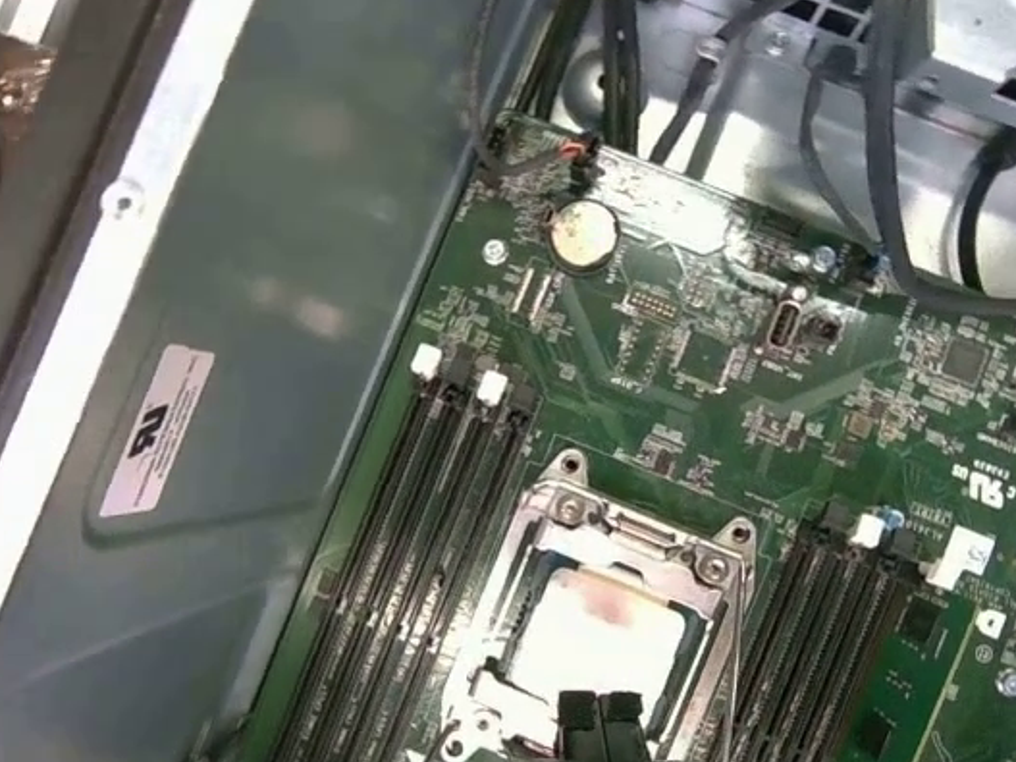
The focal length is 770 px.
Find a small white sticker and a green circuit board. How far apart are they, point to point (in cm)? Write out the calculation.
Small white sticker: at (137, 485), depth ≈ 12.8 cm
Green circuit board: at (891, 411), depth ≈ 23.3 cm
Gap across the image ≈ 17.4 cm
Depth gap = 23.3 - 12.8 = 10.5 cm
Distance = √(gap across the image² + depth gap²) = √(17.4² + 10.5²) = 20.3 cm
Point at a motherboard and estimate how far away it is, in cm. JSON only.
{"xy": [681, 465], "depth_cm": 23.4}
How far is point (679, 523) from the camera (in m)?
0.233
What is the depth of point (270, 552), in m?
0.206
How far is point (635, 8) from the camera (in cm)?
24.4
